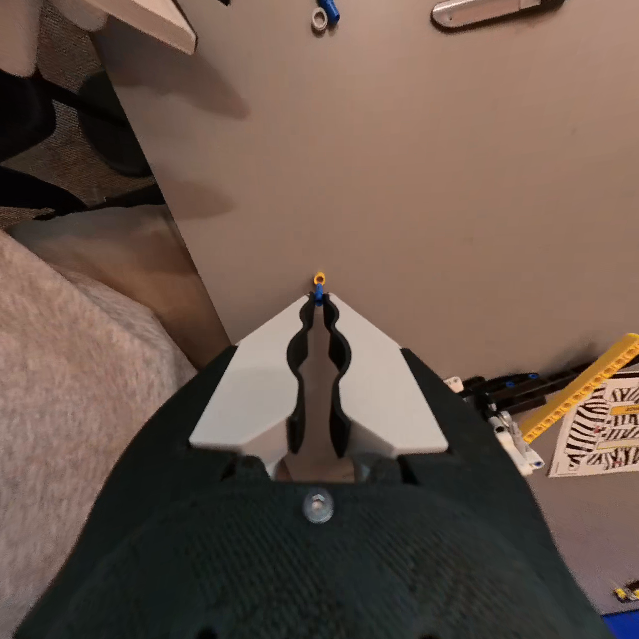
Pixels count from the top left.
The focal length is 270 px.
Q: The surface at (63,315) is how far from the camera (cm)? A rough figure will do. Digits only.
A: 17
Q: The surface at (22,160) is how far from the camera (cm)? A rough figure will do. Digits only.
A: 79
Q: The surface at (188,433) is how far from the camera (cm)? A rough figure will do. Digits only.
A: 7
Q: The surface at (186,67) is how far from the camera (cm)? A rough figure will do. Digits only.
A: 14
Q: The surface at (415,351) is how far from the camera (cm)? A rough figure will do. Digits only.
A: 20
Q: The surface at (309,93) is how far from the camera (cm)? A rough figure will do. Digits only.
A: 14
